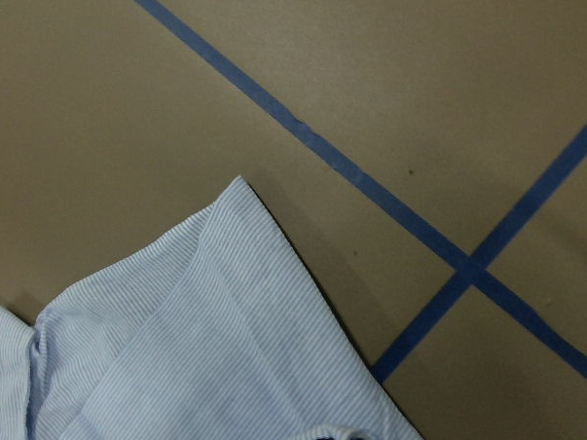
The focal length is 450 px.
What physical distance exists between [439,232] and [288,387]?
0.118m

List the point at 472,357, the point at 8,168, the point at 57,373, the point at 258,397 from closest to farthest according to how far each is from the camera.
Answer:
the point at 472,357 < the point at 258,397 < the point at 57,373 < the point at 8,168

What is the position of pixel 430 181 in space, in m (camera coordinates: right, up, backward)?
(0.075, 0.021, -0.247)

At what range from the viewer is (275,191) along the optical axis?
0.900 ft

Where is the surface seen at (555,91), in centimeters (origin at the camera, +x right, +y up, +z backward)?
(13.6, 6.6, -23.1)

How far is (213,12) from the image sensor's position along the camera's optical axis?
301mm

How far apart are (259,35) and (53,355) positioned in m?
0.255

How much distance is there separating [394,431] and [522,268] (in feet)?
0.344

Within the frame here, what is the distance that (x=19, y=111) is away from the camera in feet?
1.144

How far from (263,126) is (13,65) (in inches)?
8.79

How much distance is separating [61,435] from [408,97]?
1.011 feet

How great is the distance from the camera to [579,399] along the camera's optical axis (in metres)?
0.214

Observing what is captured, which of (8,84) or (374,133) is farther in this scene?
(8,84)

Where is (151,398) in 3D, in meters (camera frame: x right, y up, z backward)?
(-0.088, -0.111, -0.280)

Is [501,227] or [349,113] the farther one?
[349,113]

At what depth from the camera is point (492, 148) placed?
9.38 inches

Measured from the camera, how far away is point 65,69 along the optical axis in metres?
0.338

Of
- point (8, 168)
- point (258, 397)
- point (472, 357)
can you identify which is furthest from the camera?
point (8, 168)

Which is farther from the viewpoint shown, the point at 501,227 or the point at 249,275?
the point at 249,275

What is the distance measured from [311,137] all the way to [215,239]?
0.276 feet

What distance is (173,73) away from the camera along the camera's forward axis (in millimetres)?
306

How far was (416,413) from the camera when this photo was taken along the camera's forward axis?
0.236 metres

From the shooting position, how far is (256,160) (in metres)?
0.280
